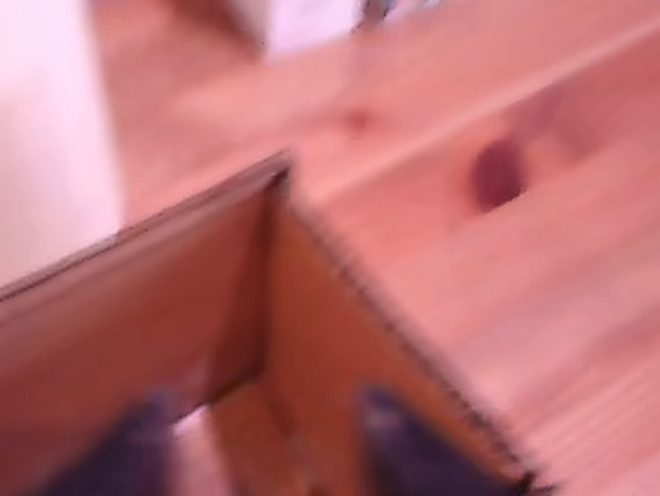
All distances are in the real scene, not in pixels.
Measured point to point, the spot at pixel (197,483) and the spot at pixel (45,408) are 0.101 metres apart.
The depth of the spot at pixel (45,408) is 0.315 metres.
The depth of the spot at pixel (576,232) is 0.493 metres.
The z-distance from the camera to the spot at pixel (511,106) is 0.536 metres.
